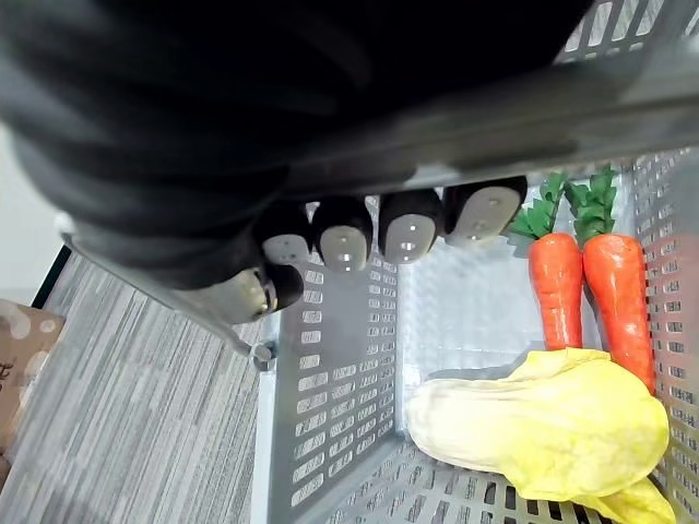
What's the additional depth of pixel <469, 474> compared with pixel <170, 233>?
Answer:
20.8 centimeters.
Please determine how far apart pixel <366, 450> and pixel <212, 259> are.
Answer:
25.1 centimeters.
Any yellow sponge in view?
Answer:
No.
What's the distance to the can at <465, 447> from the camera position?
Answer:
I can't spot any can.
Point to the basket, then give the depth in cm.
Answer:
<338, 359>, 24.4 centimeters
